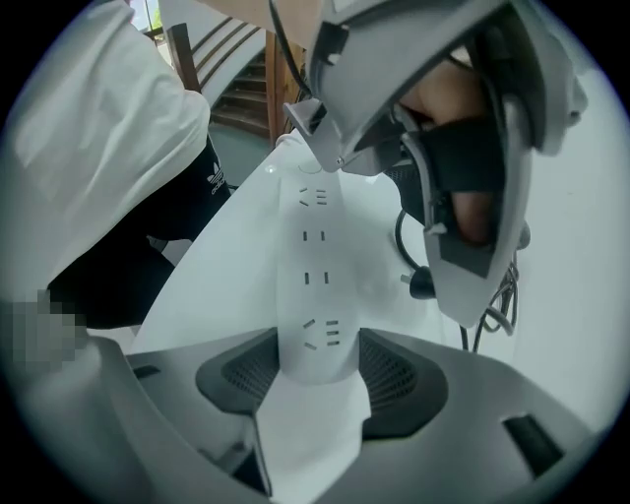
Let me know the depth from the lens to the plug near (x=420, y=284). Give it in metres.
It's roughly 0.097 metres from the lens.

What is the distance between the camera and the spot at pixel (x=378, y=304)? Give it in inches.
5.1 inches from the camera.

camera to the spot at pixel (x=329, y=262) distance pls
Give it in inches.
It's 4.3 inches away.

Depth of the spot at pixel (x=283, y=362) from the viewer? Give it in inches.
About 3.6 inches from the camera.

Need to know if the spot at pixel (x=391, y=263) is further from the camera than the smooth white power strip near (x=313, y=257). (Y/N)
Y

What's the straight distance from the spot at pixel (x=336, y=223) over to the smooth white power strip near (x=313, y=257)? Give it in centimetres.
Approximately 3.4 centimetres.

